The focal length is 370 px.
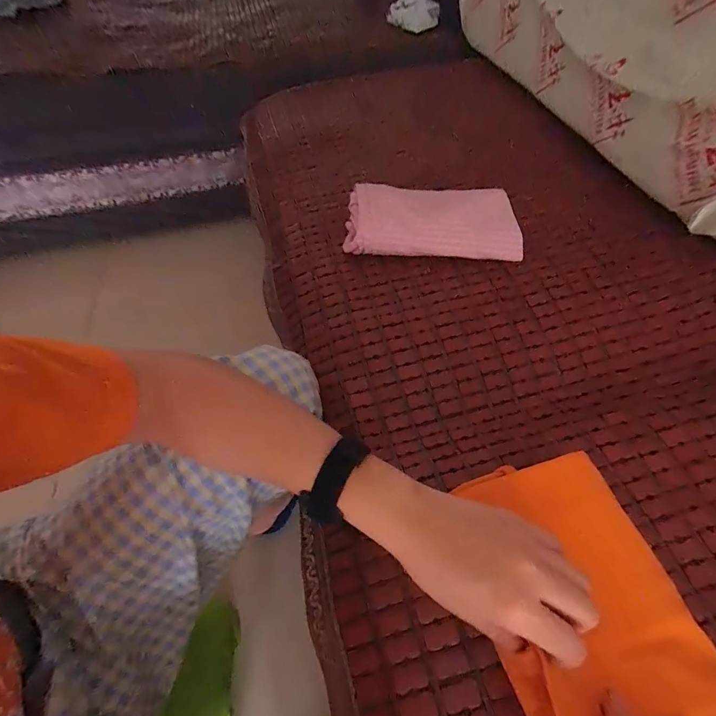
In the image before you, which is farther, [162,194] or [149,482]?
[162,194]

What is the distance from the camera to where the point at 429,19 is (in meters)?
1.003

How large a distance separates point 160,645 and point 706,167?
34.58 inches

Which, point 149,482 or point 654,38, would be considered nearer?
point 149,482

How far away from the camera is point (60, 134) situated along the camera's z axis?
0.909 metres

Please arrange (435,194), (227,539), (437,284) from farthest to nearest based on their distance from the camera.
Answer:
1. (435,194)
2. (437,284)
3. (227,539)

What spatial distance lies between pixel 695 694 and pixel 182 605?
44.1 cm

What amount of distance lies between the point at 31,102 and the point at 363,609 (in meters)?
1.145

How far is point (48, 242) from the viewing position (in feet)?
3.619

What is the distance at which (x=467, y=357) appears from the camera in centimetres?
46.1

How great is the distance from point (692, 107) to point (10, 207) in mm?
1474

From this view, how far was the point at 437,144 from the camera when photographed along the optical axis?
3.433ft

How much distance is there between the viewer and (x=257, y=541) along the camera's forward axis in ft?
2.511

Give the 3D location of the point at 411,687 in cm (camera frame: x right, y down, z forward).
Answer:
(4.1, 24.9, 28.5)

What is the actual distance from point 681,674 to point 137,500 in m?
0.433

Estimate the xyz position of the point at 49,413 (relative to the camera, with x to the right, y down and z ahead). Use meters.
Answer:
(-0.188, 0.034, 0.231)

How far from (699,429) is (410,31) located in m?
1.163

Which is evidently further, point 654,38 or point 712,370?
point 654,38

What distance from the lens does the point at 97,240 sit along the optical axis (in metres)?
1.150

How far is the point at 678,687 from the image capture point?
24.7 cm

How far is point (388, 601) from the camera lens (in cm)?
31.9

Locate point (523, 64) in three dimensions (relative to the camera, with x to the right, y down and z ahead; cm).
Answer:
(36.1, -64.0, 80.6)

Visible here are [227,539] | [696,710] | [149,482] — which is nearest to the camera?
[696,710]
